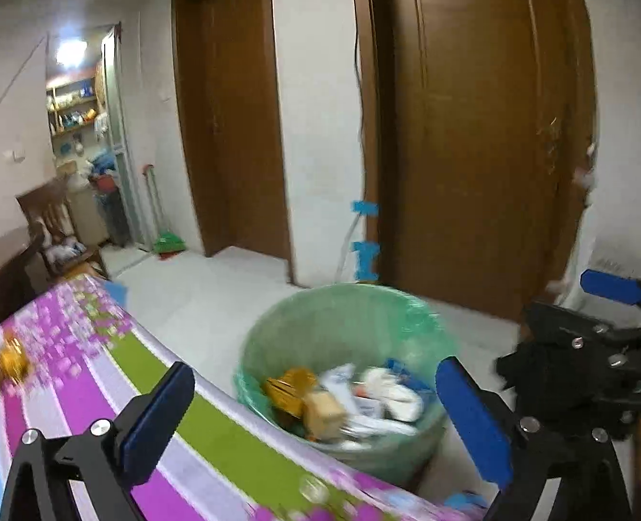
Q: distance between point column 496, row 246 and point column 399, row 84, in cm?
Close to 90.5cm.

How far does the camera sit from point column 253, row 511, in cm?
Somewhere near 14.2cm.

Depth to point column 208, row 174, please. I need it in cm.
About 204.3cm.

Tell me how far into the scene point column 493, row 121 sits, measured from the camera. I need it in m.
Maybe 1.050m.

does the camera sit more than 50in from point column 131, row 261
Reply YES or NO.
YES

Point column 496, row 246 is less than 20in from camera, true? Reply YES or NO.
NO

